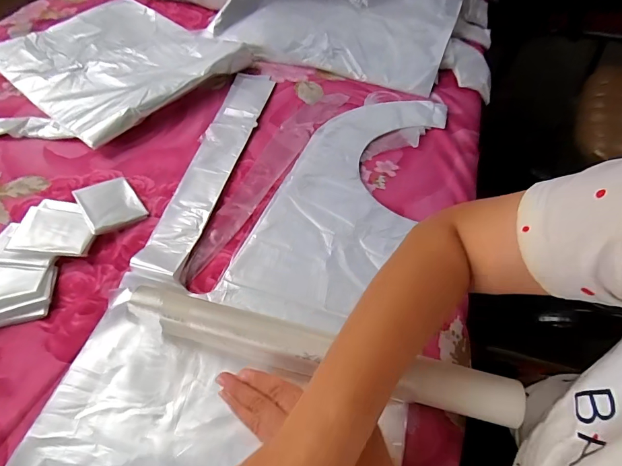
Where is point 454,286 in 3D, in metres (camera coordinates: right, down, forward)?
(0.106, 0.040, 0.280)

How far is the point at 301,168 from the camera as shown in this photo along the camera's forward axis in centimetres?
51.0

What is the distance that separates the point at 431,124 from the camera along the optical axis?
22.36 inches

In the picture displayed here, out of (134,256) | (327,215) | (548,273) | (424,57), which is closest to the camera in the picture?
(548,273)

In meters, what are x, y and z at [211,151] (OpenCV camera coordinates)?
(-0.139, -0.113, 0.528)

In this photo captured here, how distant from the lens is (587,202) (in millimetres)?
231

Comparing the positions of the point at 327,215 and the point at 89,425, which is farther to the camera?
the point at 327,215

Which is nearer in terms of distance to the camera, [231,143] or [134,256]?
[134,256]

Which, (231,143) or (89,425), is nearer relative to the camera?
(89,425)

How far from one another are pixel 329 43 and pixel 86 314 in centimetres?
55.8

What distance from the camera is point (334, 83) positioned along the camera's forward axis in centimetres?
64.0

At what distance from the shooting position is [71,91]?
607mm

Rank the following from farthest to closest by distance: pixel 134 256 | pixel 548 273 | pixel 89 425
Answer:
pixel 134 256, pixel 89 425, pixel 548 273

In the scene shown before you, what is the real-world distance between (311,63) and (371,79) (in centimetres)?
10.8

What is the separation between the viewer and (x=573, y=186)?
0.24 m

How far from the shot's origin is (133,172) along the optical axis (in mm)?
512

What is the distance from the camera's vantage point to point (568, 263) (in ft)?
0.79

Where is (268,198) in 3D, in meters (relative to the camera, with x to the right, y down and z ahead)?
(-0.055, -0.044, 0.487)

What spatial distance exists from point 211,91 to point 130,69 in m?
0.15

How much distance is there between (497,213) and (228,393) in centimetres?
25.9

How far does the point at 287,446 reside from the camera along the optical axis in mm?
209

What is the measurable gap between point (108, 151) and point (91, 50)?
25.7cm

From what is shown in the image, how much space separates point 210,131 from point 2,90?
0.37 metres
